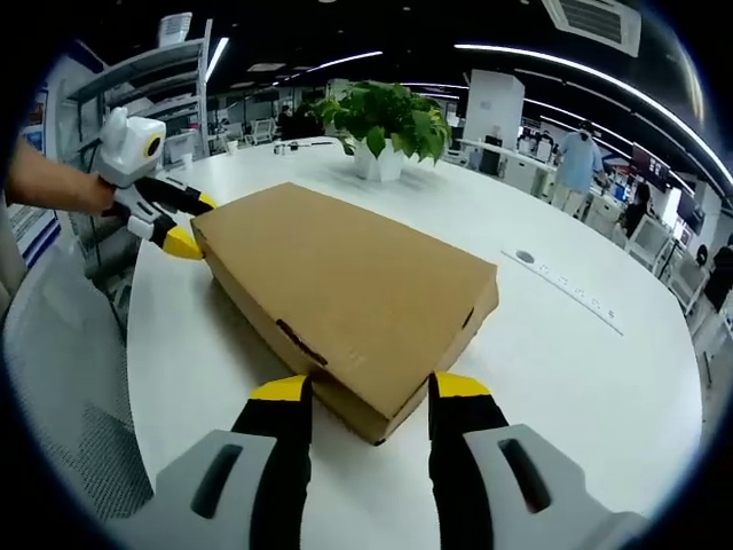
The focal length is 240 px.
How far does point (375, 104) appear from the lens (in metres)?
0.47

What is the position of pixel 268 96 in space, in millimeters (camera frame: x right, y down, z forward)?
(-2677, -4685, 4861)

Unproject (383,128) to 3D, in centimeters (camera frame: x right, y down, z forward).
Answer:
(3.5, -32.7, 48.9)

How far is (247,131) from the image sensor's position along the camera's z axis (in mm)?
4660

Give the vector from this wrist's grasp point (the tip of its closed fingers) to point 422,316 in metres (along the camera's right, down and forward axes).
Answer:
(0.019, -0.030, 0.002)

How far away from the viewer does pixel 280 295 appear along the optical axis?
14.1 cm

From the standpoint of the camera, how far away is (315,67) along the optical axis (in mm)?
4565

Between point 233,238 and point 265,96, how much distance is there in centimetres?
707.8

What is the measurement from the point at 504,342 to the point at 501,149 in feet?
11.77

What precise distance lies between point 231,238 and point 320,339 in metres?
0.14

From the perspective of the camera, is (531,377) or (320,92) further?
(320,92)

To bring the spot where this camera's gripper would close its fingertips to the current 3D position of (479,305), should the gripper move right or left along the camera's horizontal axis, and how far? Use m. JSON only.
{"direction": "right", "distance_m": 0.063}

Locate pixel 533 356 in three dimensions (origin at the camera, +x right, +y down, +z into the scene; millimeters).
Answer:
(183, 96, 210)

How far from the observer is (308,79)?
4.99 m

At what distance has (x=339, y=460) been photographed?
136mm

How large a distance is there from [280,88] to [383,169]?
22.147ft

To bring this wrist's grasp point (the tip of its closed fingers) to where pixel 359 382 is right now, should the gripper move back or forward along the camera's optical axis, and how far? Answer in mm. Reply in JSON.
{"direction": "back", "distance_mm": 30}

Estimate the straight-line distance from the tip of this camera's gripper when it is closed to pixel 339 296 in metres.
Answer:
0.05

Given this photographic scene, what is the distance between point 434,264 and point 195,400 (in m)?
0.24

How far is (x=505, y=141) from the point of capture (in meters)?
4.07

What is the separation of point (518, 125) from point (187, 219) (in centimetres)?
585.1

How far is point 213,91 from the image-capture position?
3.95 m

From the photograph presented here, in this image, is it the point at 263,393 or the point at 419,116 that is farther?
the point at 419,116

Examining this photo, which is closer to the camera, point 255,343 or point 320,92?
point 255,343

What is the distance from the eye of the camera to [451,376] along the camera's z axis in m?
0.10

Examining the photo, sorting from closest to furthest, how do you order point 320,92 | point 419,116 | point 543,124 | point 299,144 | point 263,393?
1. point 263,393
2. point 419,116
3. point 299,144
4. point 543,124
5. point 320,92

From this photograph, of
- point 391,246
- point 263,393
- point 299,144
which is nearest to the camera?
point 263,393
